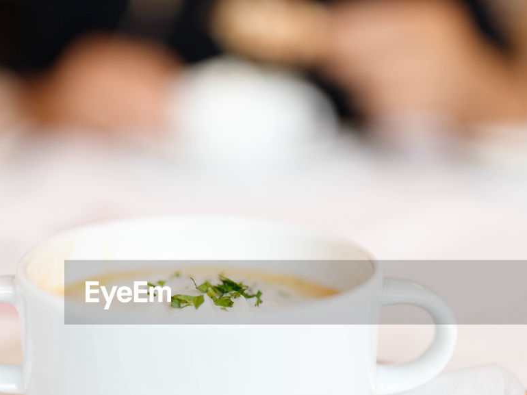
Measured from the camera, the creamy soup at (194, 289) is 33cm away.
